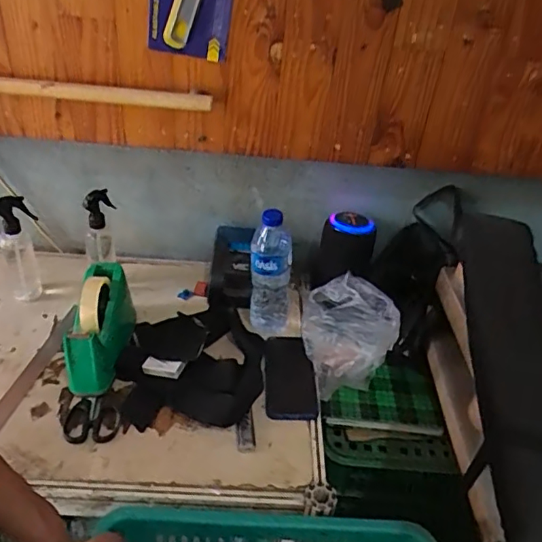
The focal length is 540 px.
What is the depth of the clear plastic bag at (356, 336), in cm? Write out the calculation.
Endpoints: (348, 272), (349, 387)
Actual size ≈ 18.8 cm
Size in the image = √((349 − 348)² + (387 − 272)²) = 115 px
Distance from the camera = focal length × actual size / size in the image = 540 × 18.8 / 115 = 88.3 cm
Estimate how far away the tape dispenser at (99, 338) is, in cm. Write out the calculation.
Endpoints: (119, 264), (77, 396)
Actual size ≈ 21.8 cm
Size in the image = √((119 − 77)² + (396 − 264)²) = 139 px
Distance from the camera = focal length × actual size / size in the image = 540 × 21.8 / 139 = 84.7 cm
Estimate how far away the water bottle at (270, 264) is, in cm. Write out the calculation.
Endpoints: (270, 208), (270, 335)
Actual size ≈ 20.6 cm
Size in the image = 335 − 208 = 127 px
Distance from the camera = focal length × actual size / size in the image = 540 × 20.6 / 127 = 87.6 cm
